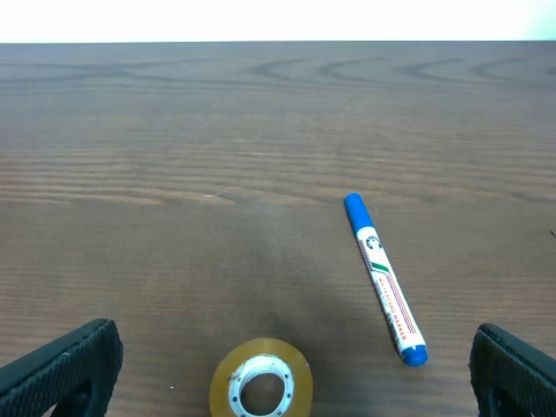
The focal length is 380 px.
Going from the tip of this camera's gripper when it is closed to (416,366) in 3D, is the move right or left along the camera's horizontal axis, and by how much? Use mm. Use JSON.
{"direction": "right", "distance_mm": 81}

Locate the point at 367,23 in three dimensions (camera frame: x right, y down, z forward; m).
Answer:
(0.132, -0.271, 0.545)

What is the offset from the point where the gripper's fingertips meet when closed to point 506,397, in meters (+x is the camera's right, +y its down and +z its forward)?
(0.047, 0.007, -0.017)

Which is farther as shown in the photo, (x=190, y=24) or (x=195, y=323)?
(x=190, y=24)

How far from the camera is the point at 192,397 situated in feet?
0.712

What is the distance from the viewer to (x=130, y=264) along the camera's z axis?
0.936 feet

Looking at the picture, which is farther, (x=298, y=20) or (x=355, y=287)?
(x=298, y=20)

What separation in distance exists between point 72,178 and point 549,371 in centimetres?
38.1

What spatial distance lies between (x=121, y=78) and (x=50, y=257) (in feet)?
0.953

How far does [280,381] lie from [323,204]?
15.1 cm

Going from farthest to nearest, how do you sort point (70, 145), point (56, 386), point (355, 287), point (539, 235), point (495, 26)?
point (495, 26) → point (70, 145) → point (539, 235) → point (355, 287) → point (56, 386)

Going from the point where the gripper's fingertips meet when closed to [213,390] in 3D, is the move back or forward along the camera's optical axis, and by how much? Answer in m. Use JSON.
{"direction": "forward", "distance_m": 0.107}

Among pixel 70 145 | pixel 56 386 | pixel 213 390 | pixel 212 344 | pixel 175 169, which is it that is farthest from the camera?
pixel 70 145

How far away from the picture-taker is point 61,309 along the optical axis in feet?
0.855

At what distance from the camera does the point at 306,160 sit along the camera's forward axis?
36.4 centimetres

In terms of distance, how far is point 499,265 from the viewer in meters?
0.271

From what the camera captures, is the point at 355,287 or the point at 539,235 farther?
the point at 539,235

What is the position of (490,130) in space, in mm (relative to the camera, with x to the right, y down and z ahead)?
(226, -83, 389)

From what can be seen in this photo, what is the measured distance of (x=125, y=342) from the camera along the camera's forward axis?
0.796ft

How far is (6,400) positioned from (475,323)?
0.830 ft

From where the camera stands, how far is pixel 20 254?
296 millimetres

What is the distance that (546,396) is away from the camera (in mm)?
65

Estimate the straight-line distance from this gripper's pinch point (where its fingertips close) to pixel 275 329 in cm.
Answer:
15.6

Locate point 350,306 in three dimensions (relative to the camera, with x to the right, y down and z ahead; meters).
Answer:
(0.049, 0.066, 0.253)

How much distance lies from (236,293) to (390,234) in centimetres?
12.9

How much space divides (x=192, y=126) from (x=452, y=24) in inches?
16.36

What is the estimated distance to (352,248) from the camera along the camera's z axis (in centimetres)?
28.8
